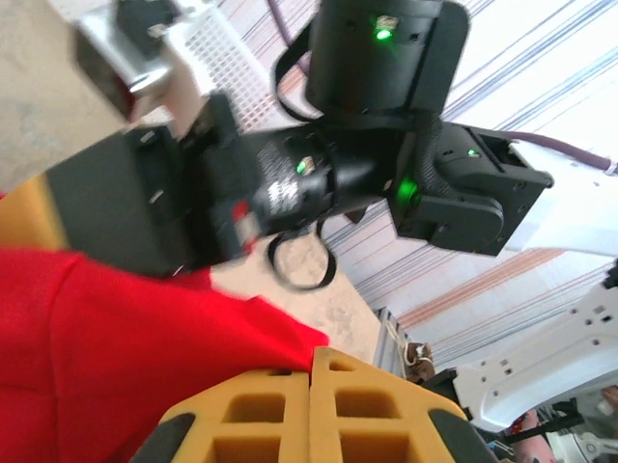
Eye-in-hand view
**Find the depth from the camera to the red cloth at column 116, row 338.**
That's 3.5 in.

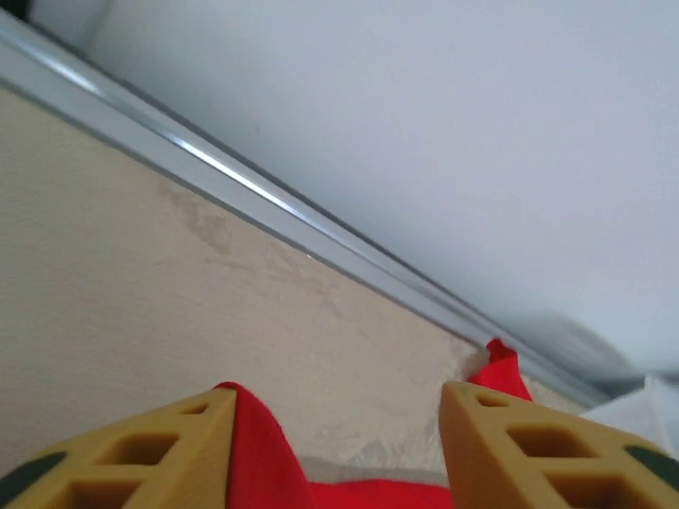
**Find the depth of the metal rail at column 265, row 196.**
That's 12.0 in.

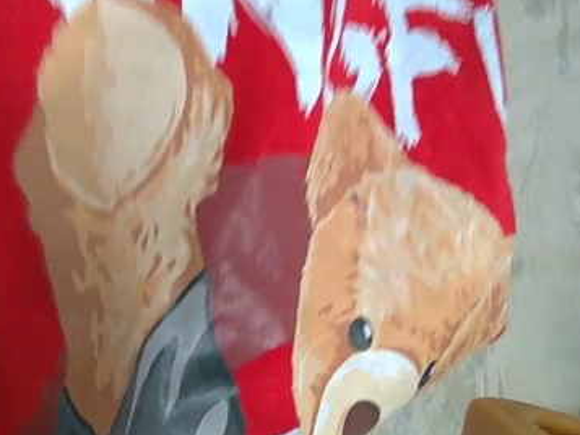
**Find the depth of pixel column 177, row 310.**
That's 4.6 in.

